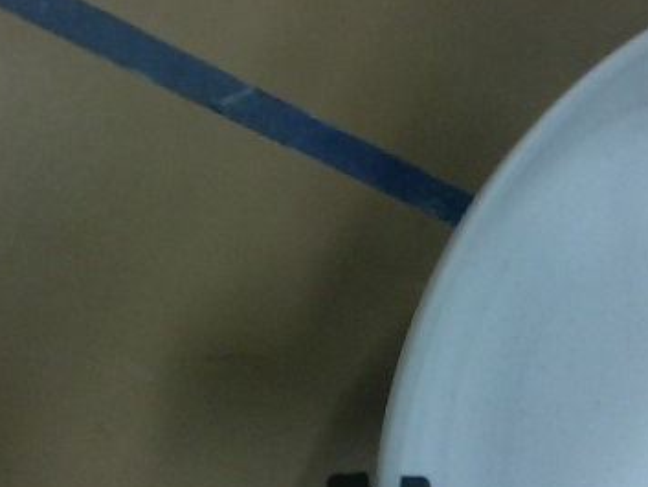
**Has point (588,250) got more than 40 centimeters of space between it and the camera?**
no

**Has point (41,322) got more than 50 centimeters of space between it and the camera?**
no

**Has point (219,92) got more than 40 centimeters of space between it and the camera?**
no

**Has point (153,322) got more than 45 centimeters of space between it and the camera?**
no

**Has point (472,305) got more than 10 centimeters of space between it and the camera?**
yes

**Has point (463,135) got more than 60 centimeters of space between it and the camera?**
no

